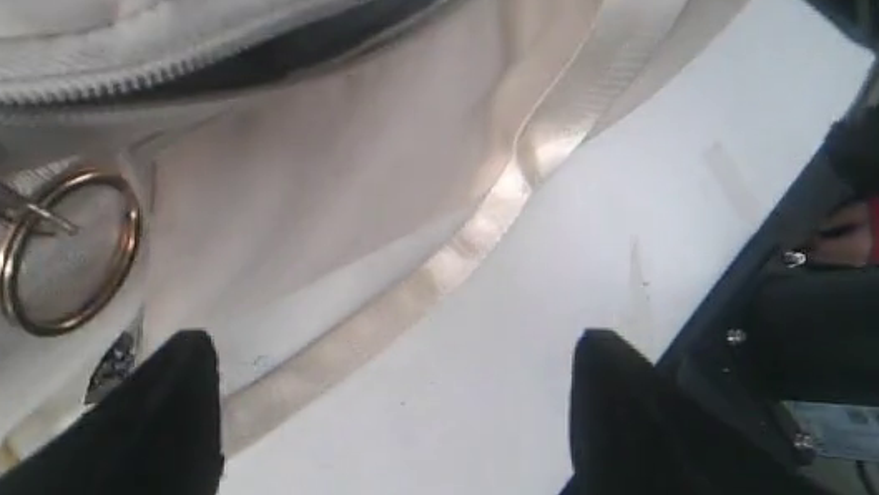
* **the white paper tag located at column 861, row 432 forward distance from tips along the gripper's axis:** 23.7 cm
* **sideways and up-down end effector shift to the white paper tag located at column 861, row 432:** 23.5 cm right, then 19.4 cm down
